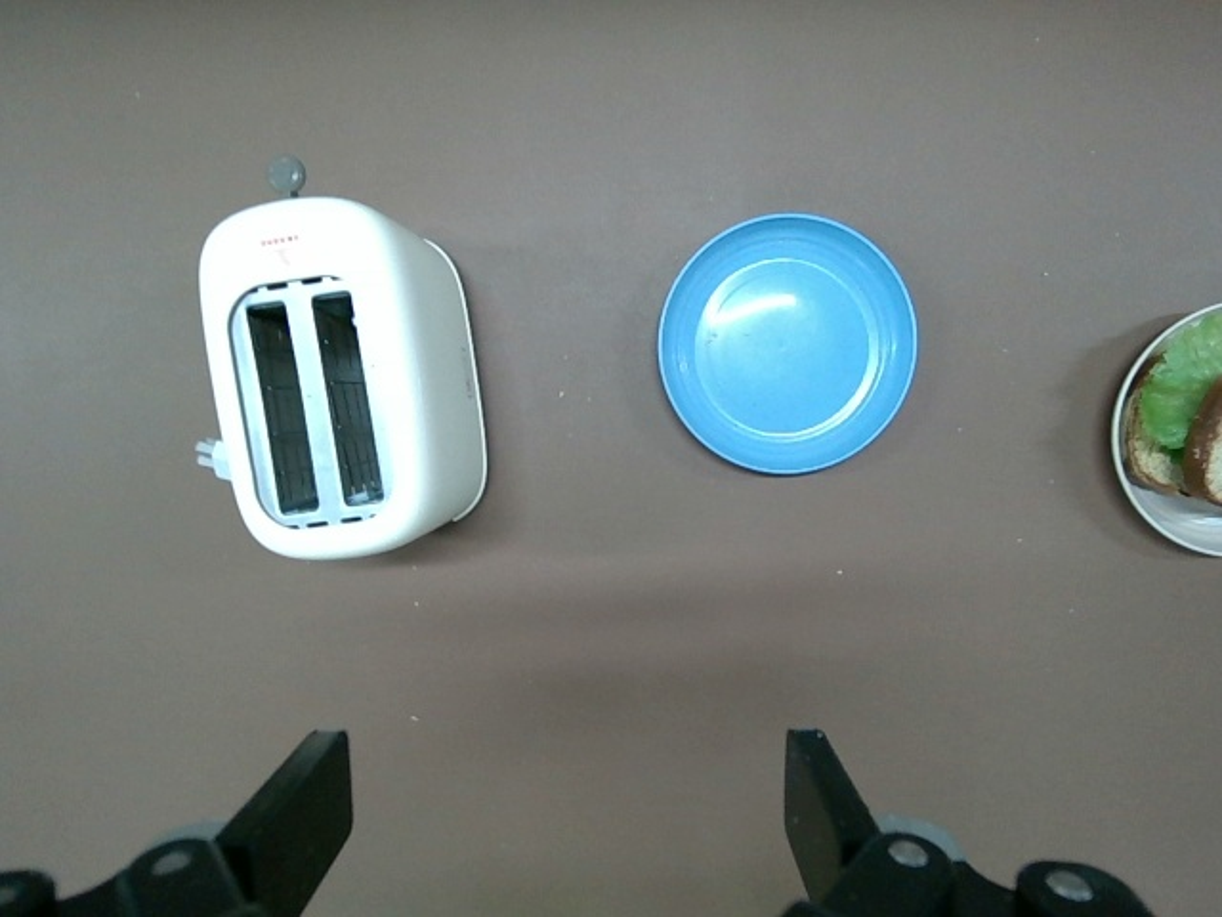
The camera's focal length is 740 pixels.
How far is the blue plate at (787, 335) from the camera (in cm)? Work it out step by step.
Real size ≈ 19.8 cm
Edges: (787, 214), (787, 472)
Size in pixels = 472 - 214 = 258 px
Depth = focal length × real size / size in pixels = 740 × 19.8 / 258 = 56.8 cm
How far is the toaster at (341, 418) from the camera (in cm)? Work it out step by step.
Real size ≈ 21.6 cm
Edges: (341, 199), (341, 556)
Size in pixels = 556 - 199 = 357 px
Depth = focal length × real size / size in pixels = 740 × 21.6 / 357 = 44.8 cm
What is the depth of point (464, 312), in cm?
58.3
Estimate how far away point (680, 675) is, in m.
0.62
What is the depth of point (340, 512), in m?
0.46
